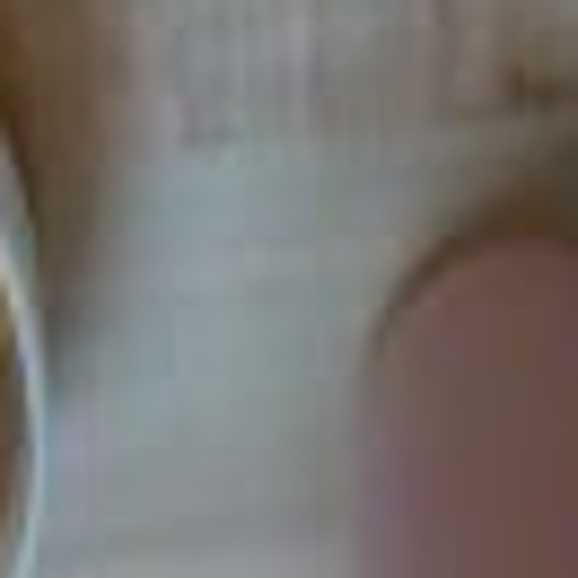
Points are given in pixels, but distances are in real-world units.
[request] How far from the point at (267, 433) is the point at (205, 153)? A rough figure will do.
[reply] about 0.05 m
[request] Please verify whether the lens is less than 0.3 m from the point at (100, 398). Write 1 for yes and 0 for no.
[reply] 1
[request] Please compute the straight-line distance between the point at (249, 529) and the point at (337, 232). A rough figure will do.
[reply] about 0.06 m
